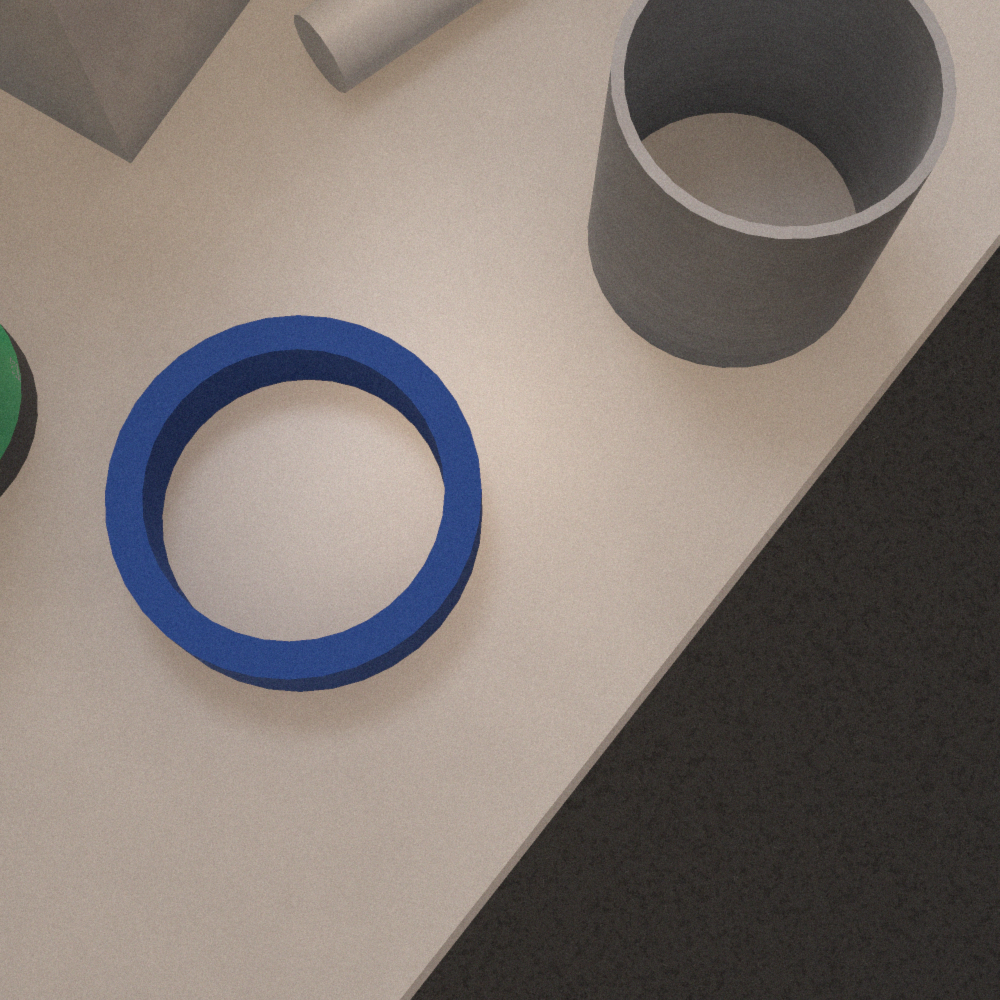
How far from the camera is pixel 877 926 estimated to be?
1.039 meters

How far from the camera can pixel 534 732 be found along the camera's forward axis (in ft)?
1.264

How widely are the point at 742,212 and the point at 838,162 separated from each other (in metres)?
0.030

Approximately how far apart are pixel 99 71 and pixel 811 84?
187 millimetres

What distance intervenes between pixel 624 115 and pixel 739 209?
0.297 ft

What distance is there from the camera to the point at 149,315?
41.3 centimetres

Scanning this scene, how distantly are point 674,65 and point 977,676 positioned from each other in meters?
0.792

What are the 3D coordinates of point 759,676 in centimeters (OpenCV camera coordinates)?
(18.8, 12.8, 108.2)

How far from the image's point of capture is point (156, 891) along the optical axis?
0.375 m

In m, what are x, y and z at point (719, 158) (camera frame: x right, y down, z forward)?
(0.062, -0.096, 0.422)

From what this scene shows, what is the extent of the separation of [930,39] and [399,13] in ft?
0.482

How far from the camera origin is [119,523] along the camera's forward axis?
37.4cm

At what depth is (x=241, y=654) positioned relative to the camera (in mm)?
366

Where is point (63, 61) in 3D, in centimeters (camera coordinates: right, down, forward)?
(-11.1, -11.1, 37.9)

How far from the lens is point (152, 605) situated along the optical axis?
369 mm

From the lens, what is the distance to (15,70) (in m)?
0.408

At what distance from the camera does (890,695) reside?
1.079m

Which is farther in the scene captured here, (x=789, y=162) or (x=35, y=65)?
(x=789, y=162)

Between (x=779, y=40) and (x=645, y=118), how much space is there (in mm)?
42

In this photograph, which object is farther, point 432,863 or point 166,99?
point 166,99

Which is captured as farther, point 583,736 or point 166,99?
point 166,99
